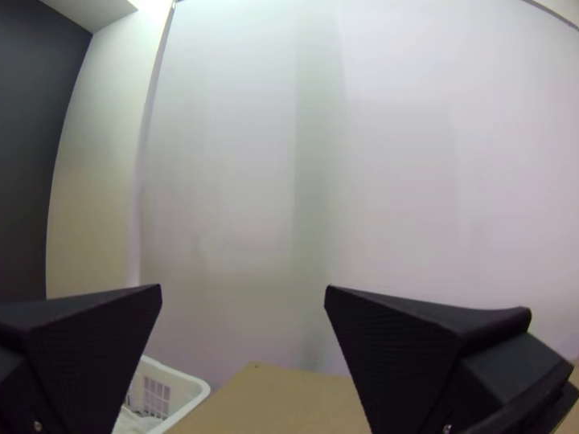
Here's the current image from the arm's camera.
If you measured straight from the spot at pixel (x=287, y=325) to the spot at pixel (x=452, y=102) with a ruler, what would you get?
A. 0.17 meters
B. 0.35 meters
C. 0.72 meters
C

is the spot at pixel (x=287, y=325) closer than 0.4 meters to the camera
A. Yes
B. No
B

How far from the camera would you say the spot at pixel (x=133, y=234) is?
A. 0.73 meters
B. 0.26 meters
C. 0.44 meters
D. 1.22 meters
A

Is it the spot at pixel (x=452, y=102) or the spot at pixel (x=75, y=149) that's closer to the camera?
A. the spot at pixel (x=75, y=149)
B. the spot at pixel (x=452, y=102)
B

Tell me the distance from the camera to the spot at pixel (x=362, y=11).
A. 0.97 meters
B. 0.66 meters
B

please estimate depth for the spot at pixel (x=100, y=255)
A. 0.75 meters
B. 1.40 meters
A

Is the spot at pixel (x=327, y=235) nearer than 1 meter to the camera or not?
A. No
B. Yes
B

